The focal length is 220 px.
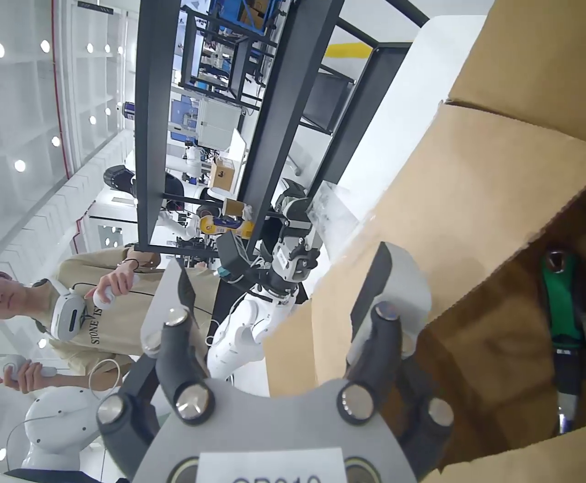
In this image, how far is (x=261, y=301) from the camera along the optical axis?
16.05 inches

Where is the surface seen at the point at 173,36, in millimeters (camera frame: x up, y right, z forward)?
(506, -287, 533)

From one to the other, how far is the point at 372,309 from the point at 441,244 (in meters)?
0.090

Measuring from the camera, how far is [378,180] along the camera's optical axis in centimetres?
43.3

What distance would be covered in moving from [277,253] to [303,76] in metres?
0.434

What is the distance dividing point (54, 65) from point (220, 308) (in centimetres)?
527.0

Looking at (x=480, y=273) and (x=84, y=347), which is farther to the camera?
(x=84, y=347)

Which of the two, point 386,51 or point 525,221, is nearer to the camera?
point 525,221

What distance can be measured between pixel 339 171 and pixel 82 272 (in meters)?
1.040

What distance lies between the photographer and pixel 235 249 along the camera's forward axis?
322 mm

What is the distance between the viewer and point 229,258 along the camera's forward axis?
1.039 ft

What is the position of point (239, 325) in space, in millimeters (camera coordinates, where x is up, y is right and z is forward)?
(-177, -91, 426)

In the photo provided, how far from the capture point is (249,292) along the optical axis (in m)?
0.386

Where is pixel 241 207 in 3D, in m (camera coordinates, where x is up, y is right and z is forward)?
(0.098, -0.173, 0.843)

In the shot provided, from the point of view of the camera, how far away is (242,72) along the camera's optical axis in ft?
4.315

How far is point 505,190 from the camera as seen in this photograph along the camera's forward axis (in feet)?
0.360

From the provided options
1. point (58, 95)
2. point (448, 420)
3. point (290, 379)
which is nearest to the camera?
point (448, 420)

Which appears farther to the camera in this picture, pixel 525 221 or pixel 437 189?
pixel 437 189

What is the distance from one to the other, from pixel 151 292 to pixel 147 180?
45.8cm

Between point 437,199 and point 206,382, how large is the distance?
0.537 ft

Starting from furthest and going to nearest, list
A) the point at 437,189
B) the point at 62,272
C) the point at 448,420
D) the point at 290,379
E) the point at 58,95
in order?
1. the point at 58,95
2. the point at 62,272
3. the point at 290,379
4. the point at 437,189
5. the point at 448,420

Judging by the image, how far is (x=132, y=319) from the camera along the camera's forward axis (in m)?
0.747

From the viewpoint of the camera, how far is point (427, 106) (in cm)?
35.0
